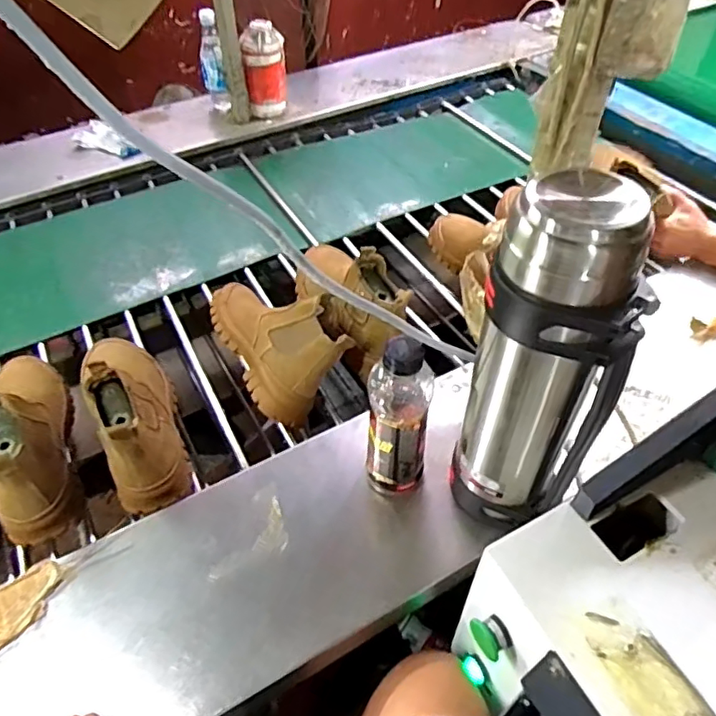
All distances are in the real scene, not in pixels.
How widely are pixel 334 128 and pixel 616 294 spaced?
1105 millimetres

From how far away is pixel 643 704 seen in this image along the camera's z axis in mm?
419

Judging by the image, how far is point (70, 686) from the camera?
56.2 centimetres

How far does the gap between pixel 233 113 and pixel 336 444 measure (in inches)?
36.59

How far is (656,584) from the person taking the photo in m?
0.479

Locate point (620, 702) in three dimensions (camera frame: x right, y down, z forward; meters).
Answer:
(0.193, 0.254, 0.422)

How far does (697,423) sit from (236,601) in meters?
0.485

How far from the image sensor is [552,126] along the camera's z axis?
525 mm

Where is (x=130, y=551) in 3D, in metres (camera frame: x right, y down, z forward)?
(-0.256, 0.218, 0.647)

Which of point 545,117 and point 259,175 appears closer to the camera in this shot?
point 545,117

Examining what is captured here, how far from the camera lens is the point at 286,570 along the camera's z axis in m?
0.629

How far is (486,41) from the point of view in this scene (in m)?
1.619

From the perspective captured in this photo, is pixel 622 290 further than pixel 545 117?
No

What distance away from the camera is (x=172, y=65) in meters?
2.343

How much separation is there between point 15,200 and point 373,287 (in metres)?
0.753

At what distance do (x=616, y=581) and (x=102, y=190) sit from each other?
3.723 ft

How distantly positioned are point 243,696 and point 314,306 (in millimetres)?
475

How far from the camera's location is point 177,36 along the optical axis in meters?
2.289

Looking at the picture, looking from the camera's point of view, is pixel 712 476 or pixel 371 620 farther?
pixel 371 620

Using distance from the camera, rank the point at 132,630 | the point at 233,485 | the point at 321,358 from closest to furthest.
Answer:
the point at 132,630 → the point at 233,485 → the point at 321,358

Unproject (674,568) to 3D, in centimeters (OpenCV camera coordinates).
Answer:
(26.9, 17.9, 48.8)

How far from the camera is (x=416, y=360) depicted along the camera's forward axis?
0.565 m

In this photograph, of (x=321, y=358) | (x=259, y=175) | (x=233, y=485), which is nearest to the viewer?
(x=233, y=485)
